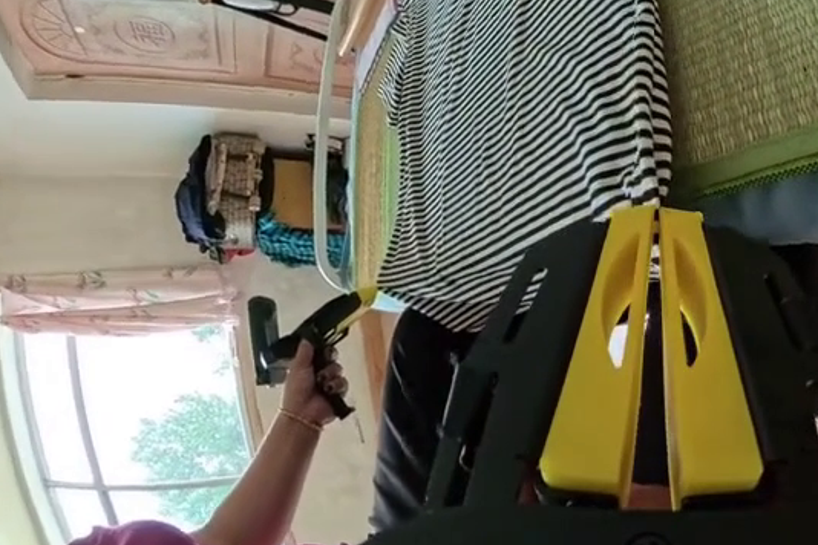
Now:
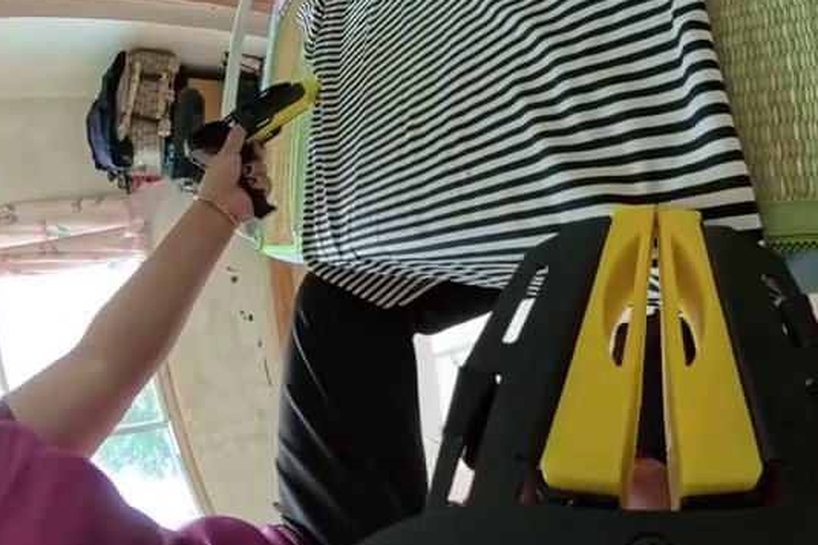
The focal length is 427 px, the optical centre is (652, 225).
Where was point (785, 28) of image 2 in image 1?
[740, 23]
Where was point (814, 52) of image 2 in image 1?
[761, 35]
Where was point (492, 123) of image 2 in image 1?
[547, 142]
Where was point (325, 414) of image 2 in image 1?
[417, 432]
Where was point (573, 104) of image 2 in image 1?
[603, 113]
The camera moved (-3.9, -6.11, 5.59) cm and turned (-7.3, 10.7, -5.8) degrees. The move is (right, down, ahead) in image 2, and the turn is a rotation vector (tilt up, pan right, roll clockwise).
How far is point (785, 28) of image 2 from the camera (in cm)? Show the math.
Match in image 1: (740, 23)
Lens distortion: too large to triangulate
Depth ≈ 18.4 cm
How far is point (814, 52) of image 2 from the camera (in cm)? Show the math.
Match in image 1: (761, 35)
Lens distortion: too large to triangulate
Depth ≈ 17.7 cm
